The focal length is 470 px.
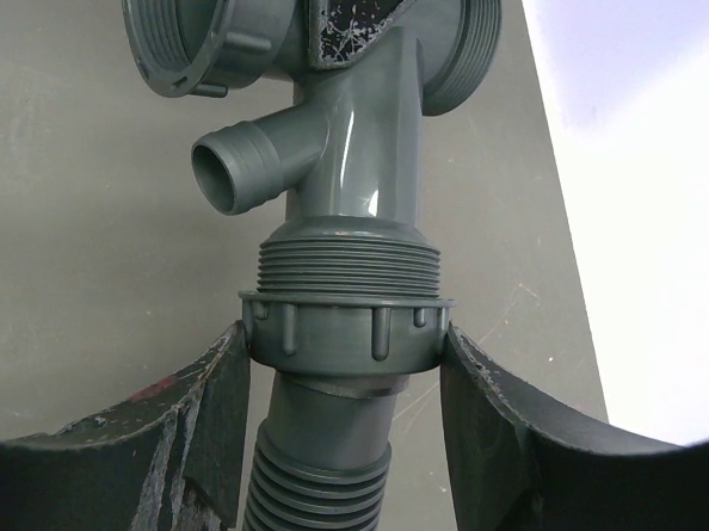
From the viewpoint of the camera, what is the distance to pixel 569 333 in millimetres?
552

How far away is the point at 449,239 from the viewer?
432mm

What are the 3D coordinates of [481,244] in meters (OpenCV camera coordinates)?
(0.128, -0.021, 0.467)

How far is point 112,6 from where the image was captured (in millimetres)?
269

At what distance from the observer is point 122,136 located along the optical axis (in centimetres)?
25.8

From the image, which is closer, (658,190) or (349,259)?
(349,259)

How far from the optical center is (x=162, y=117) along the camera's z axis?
0.904 feet

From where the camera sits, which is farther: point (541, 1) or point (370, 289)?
point (541, 1)

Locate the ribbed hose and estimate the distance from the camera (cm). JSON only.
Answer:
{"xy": [321, 496], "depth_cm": 12.9}

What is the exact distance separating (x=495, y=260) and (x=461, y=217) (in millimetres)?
64

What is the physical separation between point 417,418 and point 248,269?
6.95 inches

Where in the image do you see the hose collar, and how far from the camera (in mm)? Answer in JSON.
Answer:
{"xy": [345, 327], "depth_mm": 122}

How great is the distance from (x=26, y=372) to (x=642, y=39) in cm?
69.2

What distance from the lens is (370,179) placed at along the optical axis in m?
0.133

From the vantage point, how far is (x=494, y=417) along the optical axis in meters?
0.085

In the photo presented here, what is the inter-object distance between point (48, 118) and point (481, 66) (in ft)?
0.692

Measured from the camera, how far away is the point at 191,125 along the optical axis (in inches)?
11.27

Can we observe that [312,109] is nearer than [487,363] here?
No

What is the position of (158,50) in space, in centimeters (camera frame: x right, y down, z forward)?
(-5.5, -6.0, 13.2)
